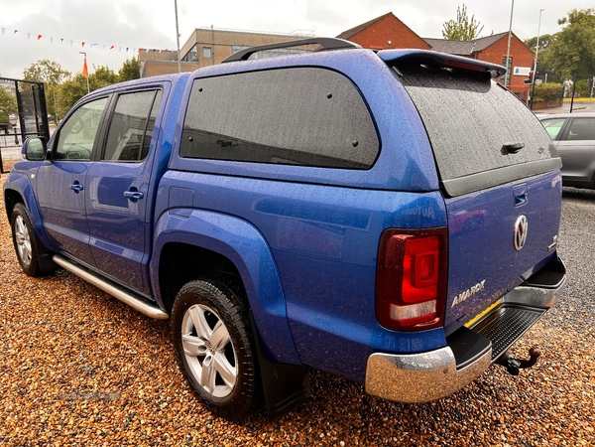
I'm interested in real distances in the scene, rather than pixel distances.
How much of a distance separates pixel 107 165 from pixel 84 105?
96cm

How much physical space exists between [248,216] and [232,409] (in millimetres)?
1037

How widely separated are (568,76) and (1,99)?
274 feet

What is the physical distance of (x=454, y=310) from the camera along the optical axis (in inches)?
72.5

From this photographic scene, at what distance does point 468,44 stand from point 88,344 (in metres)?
47.0

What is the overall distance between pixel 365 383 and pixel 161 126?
192cm

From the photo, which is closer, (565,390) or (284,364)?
(284,364)

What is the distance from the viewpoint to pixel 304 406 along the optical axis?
256cm

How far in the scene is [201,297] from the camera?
2354 millimetres

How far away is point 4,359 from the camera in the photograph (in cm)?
312

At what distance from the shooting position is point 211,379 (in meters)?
2.43

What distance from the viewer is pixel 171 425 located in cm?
242

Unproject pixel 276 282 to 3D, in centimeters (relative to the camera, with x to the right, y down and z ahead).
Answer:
(-9, 26, 199)

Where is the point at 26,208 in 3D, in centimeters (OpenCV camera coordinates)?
(-266, -15, 440)

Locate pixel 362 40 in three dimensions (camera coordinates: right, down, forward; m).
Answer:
(6.11, -17.21, 42.16)

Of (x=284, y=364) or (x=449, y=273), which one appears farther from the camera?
(x=284, y=364)

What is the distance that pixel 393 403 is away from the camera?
260 centimetres

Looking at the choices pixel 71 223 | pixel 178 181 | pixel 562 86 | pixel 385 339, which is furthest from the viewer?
pixel 562 86

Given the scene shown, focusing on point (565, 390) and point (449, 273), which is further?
point (565, 390)

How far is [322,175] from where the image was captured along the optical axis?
1.87 metres

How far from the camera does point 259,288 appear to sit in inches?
79.8

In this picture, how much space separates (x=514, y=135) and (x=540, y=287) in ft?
2.83

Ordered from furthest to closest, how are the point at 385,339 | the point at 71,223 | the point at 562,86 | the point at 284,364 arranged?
the point at 562,86 → the point at 71,223 → the point at 284,364 → the point at 385,339
